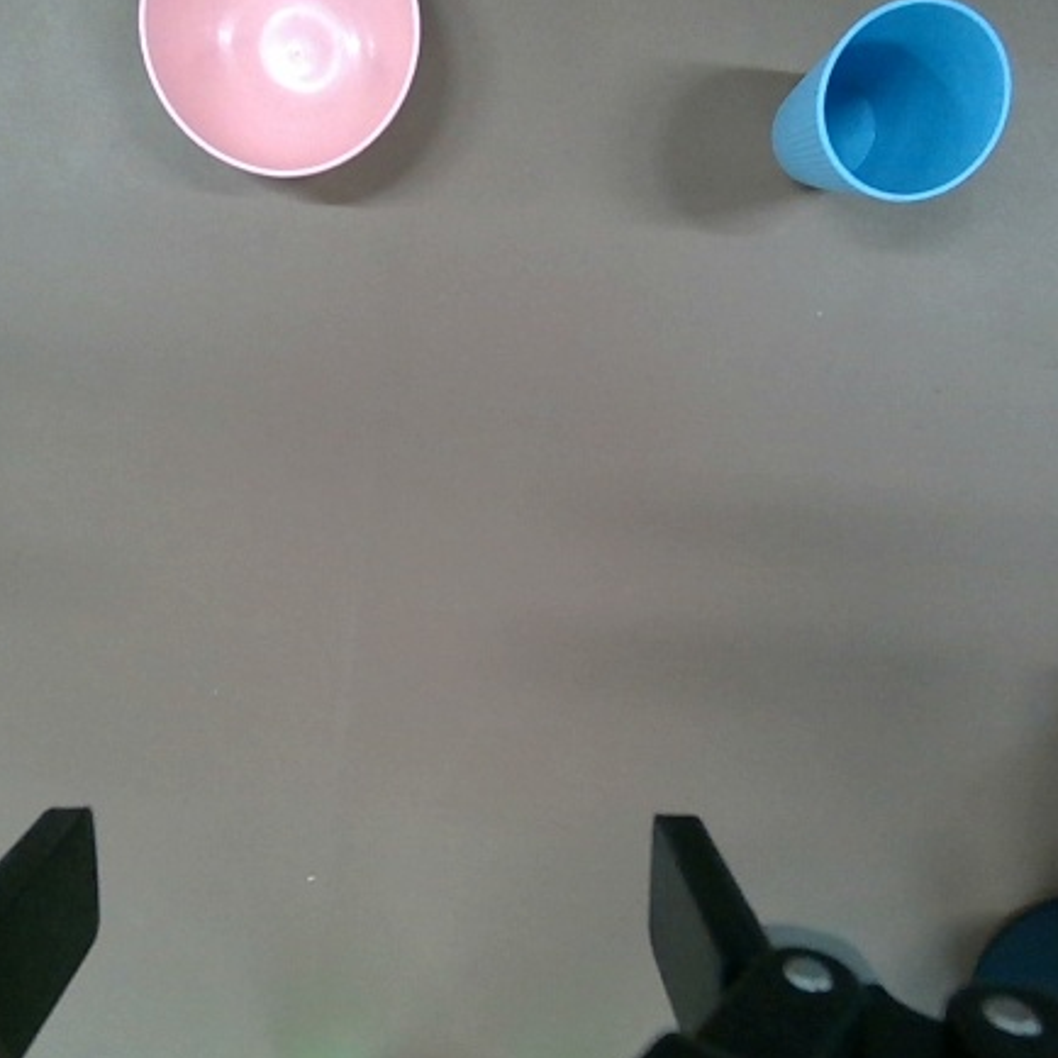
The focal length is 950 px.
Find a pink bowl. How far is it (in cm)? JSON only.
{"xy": [279, 6], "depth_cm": 48.3}
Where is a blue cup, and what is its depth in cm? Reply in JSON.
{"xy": [895, 115], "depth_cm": 47.9}
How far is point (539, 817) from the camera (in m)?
0.605
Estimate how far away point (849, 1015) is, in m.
0.098
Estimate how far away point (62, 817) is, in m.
0.140
